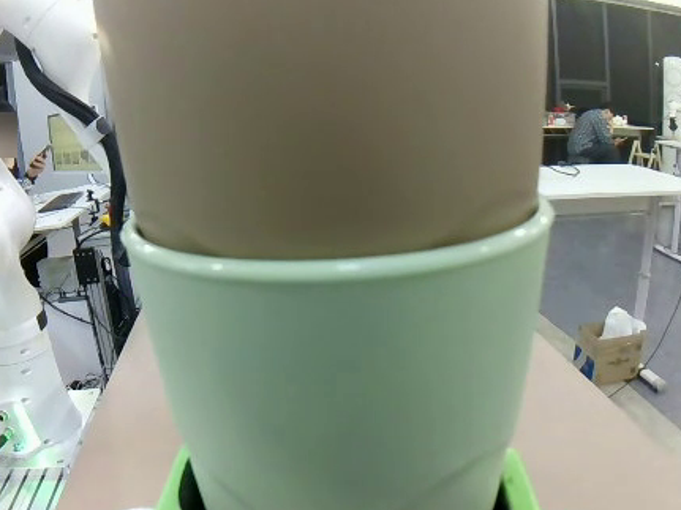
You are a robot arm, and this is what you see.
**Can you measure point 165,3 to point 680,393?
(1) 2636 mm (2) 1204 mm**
1

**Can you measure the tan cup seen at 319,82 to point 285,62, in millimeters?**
5 mm

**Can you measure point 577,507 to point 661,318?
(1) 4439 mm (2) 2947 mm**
2

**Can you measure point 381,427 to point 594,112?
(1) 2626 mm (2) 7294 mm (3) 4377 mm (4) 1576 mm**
2

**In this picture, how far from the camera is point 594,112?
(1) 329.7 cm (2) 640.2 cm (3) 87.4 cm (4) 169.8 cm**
2

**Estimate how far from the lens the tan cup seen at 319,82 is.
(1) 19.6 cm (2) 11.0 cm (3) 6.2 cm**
3

